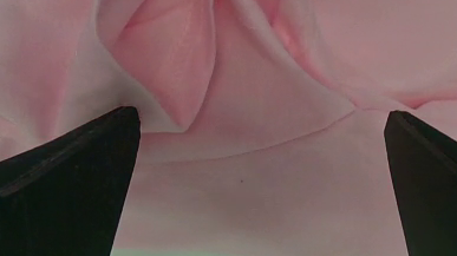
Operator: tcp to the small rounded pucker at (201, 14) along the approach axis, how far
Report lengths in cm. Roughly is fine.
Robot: 5 cm
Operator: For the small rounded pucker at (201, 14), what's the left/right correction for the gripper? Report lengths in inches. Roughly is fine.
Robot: left by 1 in
